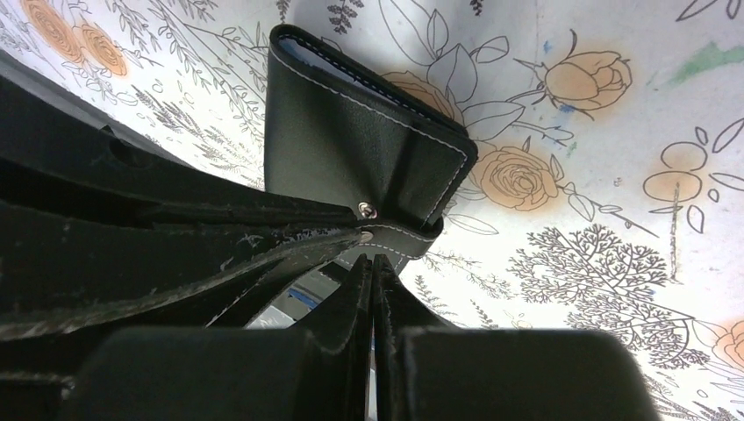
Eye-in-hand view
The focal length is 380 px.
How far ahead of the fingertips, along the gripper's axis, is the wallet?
0.8 inches
